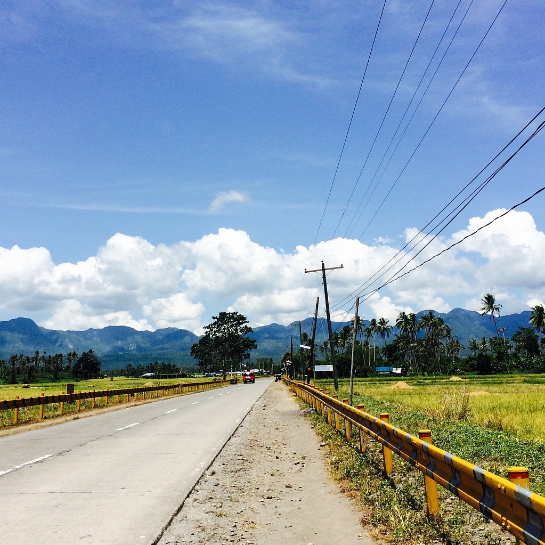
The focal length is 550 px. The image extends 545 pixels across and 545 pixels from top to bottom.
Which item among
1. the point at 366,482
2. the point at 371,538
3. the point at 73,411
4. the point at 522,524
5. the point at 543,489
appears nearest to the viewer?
the point at 522,524

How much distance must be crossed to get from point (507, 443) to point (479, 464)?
240 centimetres

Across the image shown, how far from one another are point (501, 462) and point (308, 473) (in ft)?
11.7

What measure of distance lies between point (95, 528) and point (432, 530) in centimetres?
405

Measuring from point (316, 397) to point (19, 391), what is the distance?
5672 centimetres

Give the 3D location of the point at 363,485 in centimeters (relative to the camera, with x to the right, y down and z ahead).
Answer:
(150, 352, 933)

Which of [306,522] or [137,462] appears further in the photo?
[137,462]

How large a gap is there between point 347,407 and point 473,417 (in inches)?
334

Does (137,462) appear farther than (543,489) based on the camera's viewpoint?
Yes

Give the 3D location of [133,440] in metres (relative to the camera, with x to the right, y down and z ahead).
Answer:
(-3.92, 4.73, 15.64)

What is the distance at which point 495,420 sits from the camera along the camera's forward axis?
18484 mm

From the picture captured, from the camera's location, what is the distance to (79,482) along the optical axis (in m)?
9.70

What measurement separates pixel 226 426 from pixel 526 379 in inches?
2612

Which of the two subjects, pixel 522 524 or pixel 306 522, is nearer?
pixel 522 524

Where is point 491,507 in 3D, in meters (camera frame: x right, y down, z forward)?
(1.88, 2.01, 4.89)

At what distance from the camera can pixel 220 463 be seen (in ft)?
40.0

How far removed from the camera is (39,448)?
46.3ft

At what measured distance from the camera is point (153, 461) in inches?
475

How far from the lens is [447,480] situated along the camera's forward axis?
6098 mm

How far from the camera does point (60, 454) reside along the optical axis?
13014 mm

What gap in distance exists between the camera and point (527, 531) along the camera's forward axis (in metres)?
4.23

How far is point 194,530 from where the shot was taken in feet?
23.3

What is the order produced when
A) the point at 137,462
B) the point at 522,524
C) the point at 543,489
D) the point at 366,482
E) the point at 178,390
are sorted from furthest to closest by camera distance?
the point at 178,390, the point at 137,462, the point at 366,482, the point at 543,489, the point at 522,524
